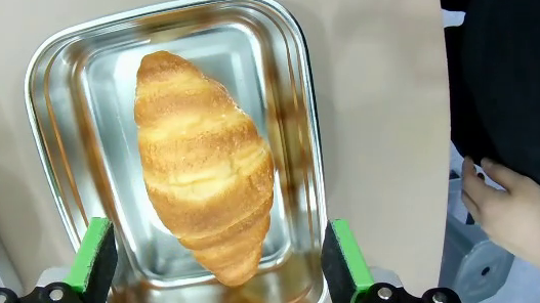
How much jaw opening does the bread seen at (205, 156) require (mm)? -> It measures about 65 mm.
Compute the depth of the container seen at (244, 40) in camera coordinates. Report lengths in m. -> Somewhere near 0.201 m.
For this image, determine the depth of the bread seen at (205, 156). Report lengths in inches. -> About 6.8 in.
